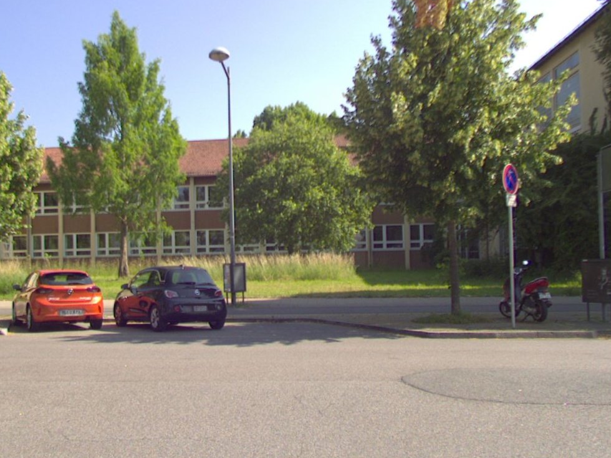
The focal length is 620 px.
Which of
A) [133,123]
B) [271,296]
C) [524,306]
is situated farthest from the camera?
[133,123]

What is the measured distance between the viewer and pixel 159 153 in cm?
3118

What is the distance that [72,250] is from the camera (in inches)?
1956

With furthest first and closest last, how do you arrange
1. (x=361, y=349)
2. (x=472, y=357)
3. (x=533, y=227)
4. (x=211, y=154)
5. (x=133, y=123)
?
(x=211, y=154)
(x=133, y=123)
(x=533, y=227)
(x=361, y=349)
(x=472, y=357)

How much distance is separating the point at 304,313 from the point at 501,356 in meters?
9.04

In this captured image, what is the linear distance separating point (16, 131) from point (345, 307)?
1076 cm

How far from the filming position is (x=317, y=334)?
1308 centimetres

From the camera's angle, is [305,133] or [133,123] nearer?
[133,123]

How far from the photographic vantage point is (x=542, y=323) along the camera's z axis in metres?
14.2

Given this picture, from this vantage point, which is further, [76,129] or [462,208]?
[76,129]

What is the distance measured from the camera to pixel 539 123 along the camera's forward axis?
13476 millimetres

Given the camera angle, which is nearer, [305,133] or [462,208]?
[462,208]

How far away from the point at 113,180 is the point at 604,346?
2349 cm

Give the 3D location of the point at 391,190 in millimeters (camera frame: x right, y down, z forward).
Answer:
(1775, -799, 13745)

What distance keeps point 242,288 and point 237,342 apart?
8.39 metres

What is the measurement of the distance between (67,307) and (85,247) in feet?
143

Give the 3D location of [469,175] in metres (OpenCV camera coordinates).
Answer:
(3.38, -1.09, 13.86)

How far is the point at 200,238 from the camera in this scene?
57.2 meters

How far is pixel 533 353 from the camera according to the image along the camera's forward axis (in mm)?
9711

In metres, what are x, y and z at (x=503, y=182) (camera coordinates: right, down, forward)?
(4.24, -0.97, 14.47)

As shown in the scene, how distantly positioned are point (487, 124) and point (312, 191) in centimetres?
1995

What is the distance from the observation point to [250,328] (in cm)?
1524

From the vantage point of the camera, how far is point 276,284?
28.8 metres
